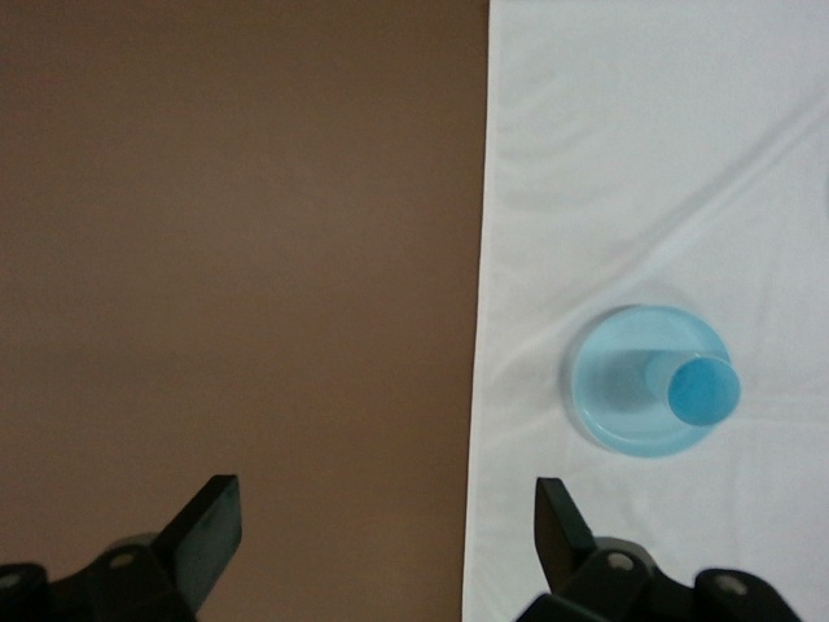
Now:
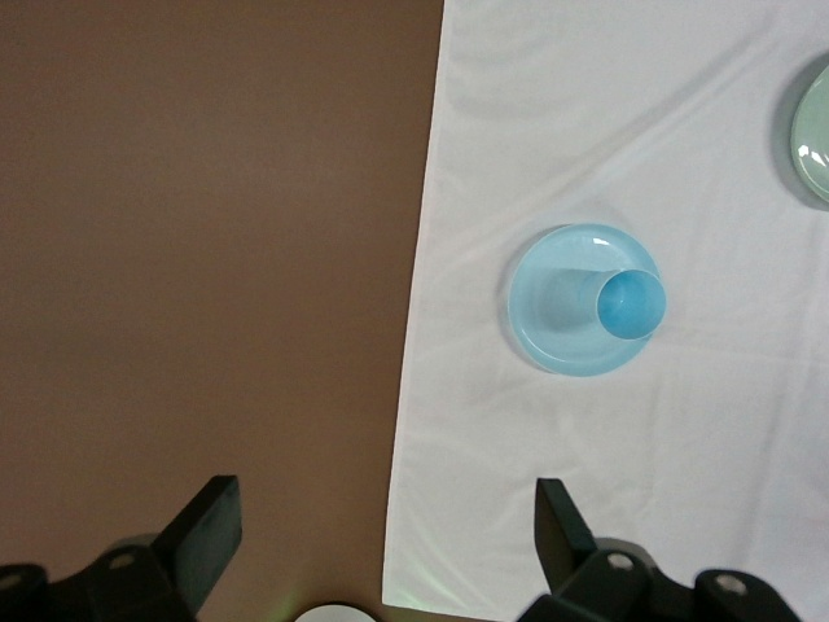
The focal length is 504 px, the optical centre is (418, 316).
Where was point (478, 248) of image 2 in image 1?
[538, 335]
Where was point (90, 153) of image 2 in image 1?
[162, 271]
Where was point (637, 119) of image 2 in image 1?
[690, 198]
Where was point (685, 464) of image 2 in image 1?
[773, 541]
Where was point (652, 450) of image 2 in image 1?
[734, 527]
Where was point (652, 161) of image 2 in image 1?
[709, 237]
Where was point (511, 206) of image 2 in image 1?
[567, 292]
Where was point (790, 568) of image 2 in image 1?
out of view
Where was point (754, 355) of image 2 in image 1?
out of view
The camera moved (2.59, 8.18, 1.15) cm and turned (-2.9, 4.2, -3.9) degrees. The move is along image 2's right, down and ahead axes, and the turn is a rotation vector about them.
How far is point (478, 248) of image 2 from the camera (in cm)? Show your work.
In image 1: (538, 335)
Lens distortion: small
Corrected for the turn = (538, 335) rotated by (2.9, -4.2, 3.9) degrees = (499, 316)
Disparity in y = 316 - 248 = 68 px
Pixels from centre = 316 - 316 = 0 px
Depth = (focal length * move down - pixels from centre * move ahead) / disparity = (504 * 8.18 - 0 * 1.15) / 68 = (4122.72 - 0) / 68 = 4122.72 / 68 = 60.6 cm
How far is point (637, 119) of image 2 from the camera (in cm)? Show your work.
In image 1: (690, 198)
Lens distortion: small
Corrected for the turn = (690, 198) rotated by (2.9, -4.2, 3.9) degrees = (655, 193)
Disparity in y = 193 - 119 = 74 px
Pixels from centre = 193 - 316 = -123 px
Depth = (focal length * move down - pixels from centre * move ahead) / disparity = (504 * 8.18 - (-123) * 1.15) / 74 = (4122.72 - (-141.45)) / 74 = 4264.17 / 74 = 57.6 cm
